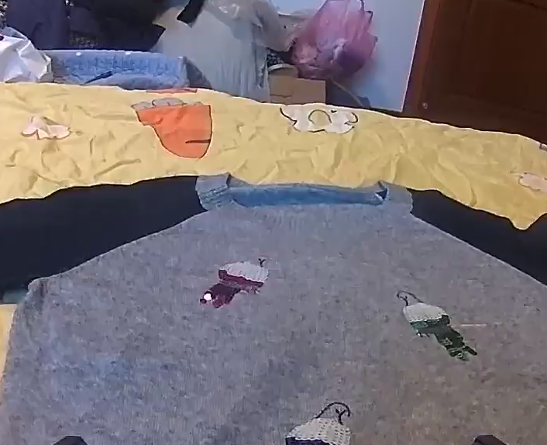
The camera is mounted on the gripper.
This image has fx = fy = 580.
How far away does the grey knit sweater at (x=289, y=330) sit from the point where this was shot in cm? 37.2 cm
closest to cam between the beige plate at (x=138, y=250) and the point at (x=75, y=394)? This photo doesn't show any beige plate.
